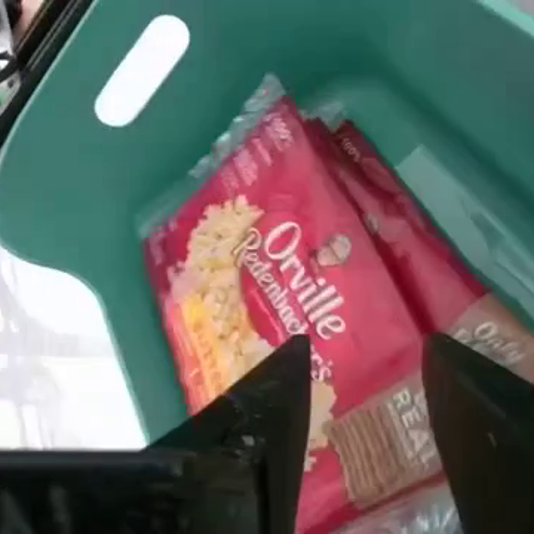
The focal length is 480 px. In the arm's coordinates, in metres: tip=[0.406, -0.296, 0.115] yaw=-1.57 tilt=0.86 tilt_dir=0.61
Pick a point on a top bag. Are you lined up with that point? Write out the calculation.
Top bag: pixel (258, 310)
Going straight down, the gripper lands at: (486, 382)
Error right in the image ≈ -0.068 m
Error up in the image ≈ 0.026 m
Image right, in the arm's axes = (cos(yaw), sin(yaw)) = (cos(-1.57), sin(-1.57)) = (0.001, -1.000)
Image up, in the arm's axes = (-sin(yaw), cos(yaw)) = (1.000, 0.001)
Move = error right × image right + error up × image up = -0.068 × (0.001, -1.000) + 0.026 × (1.000, 0.001) = (0.026, 0.068) m
Goal = tip + move = (0.406, -0.296) + (0.026, 0.068) = (0.432, -0.228) m
Distance to move = √(0.026² + 0.068²) = 0.073 m
Lined up (within 0.02 m)? 0.073 ≥ 0.02, so no
